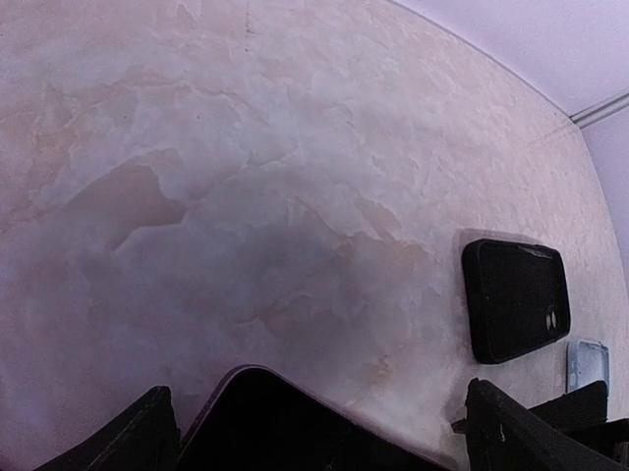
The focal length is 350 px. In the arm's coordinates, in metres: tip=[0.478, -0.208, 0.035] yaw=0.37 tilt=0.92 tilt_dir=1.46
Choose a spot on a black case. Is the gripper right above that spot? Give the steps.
Black case: pixel (516, 289)
Where the gripper would land: (282, 397)
Error right in the picture ≈ 0.170 m
Error up in the picture ≈ 0.047 m
Picture right, in the arm's axes = (cos(yaw), sin(yaw)) = (cos(0.37), sin(0.37)) = (0.932, 0.362)
Picture up, in the arm's axes = (-sin(yaw), cos(yaw)) = (-0.362, 0.932)
Move = error right × picture right + error up × picture up = 0.170 × (0.932, 0.362) + 0.047 × (-0.362, 0.932) = (0.141, 0.105) m
Target = tip + move = (0.478, -0.208) + (0.141, 0.105) = (0.619, -0.103) m
Distance to move = √(0.141² + 0.105²) = 0.176 m
Lined up (within 0.02 m)? 0.176 ≥ 0.02, so no
